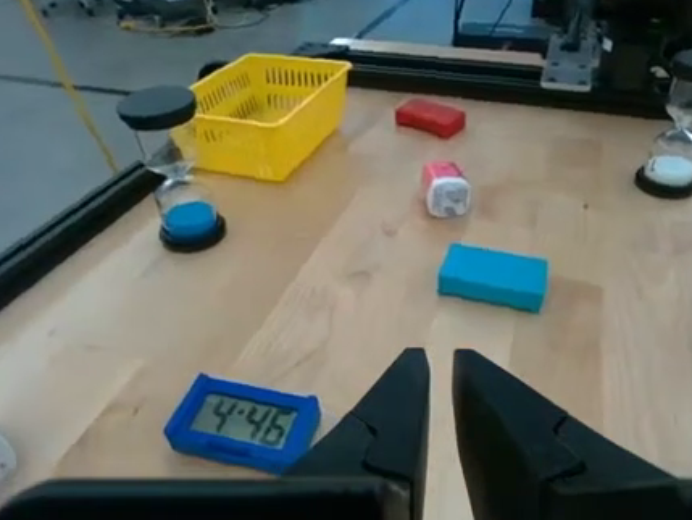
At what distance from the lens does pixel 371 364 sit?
0.277 m

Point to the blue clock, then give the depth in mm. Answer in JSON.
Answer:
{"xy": [241, 417], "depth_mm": 242}

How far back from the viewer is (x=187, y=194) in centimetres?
36.7

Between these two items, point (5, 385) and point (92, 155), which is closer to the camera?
point (5, 385)

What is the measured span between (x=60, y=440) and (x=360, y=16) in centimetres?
400.5

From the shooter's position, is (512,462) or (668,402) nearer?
(512,462)

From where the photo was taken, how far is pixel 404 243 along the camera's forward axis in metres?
0.362

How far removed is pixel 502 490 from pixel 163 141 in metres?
0.305

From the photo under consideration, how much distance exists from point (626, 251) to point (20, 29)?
191.95 inches

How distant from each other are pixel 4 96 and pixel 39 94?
7.46 inches

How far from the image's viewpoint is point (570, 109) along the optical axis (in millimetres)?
523

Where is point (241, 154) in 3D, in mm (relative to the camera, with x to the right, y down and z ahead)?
(-82, -84, 426)

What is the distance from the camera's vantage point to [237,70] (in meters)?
0.512

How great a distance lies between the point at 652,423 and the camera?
0.234 metres

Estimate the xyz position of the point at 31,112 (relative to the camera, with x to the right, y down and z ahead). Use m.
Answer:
(-1.602, -0.753, 2.815)

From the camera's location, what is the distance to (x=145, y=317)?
32.0cm

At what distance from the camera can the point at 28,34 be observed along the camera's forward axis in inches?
156.45

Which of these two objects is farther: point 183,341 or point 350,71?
point 350,71
